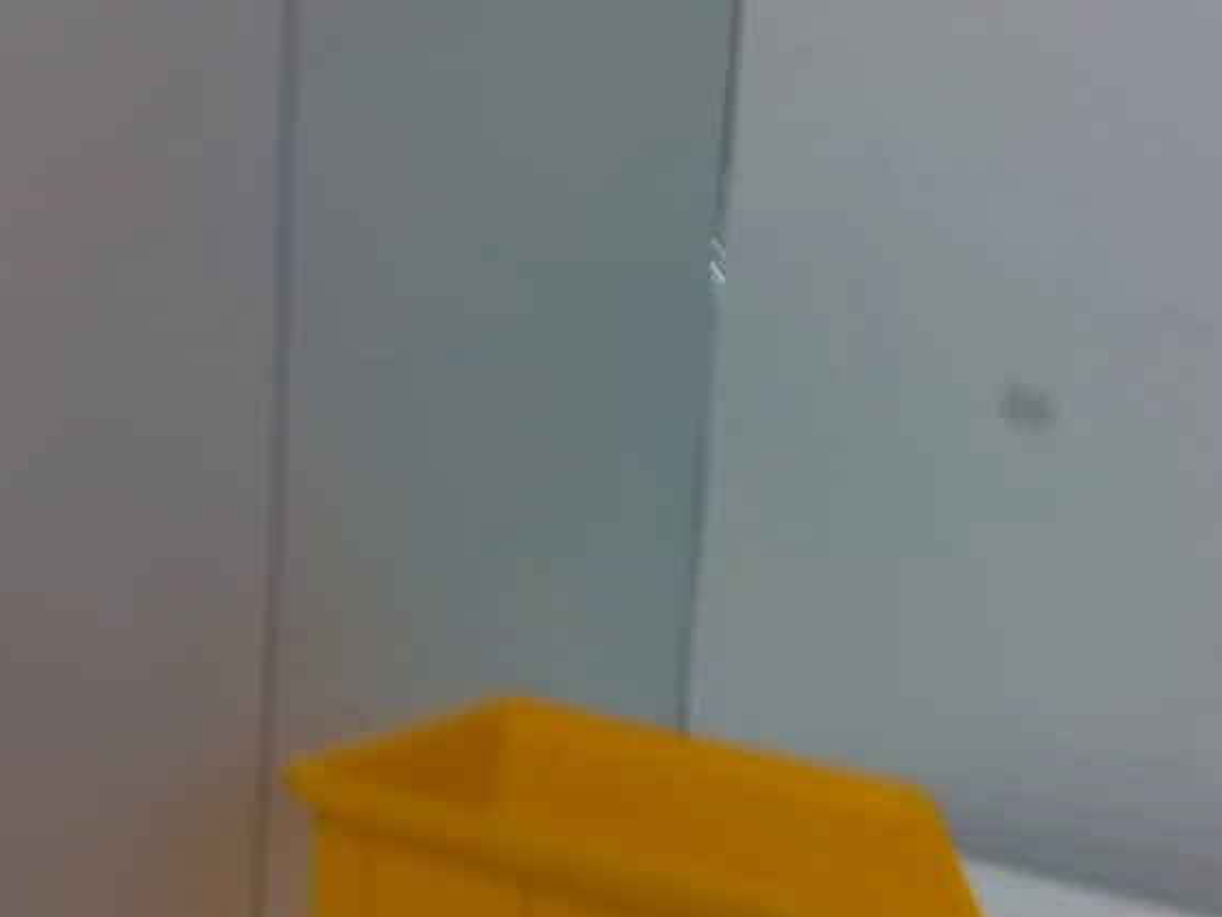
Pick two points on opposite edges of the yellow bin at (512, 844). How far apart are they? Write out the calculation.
Physical size ~ 22.9 cm
Opposite edges: (312, 871), (957, 871)
Size in the image = 957 - 312 = 645 px
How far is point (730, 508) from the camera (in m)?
0.887
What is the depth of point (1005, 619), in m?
0.834
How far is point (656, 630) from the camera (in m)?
0.852
